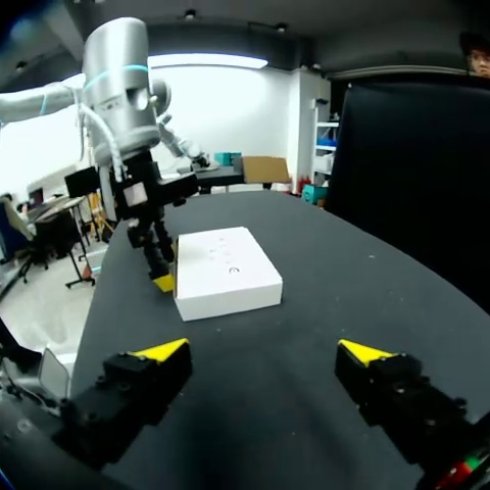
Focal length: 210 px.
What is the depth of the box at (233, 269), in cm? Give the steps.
Physical span ~ 14.2 cm
Endpoints: (174, 279), (272, 264)
Apparent span = sqrt((272 - 174)**2 + (279 - 264)**2) = 99 px
Depth = focal length * physical span / apparent span = 210 * 14.2 / 99 = 30.1 cm
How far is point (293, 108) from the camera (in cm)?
299.2
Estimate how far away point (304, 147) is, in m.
3.31
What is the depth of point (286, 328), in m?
0.27
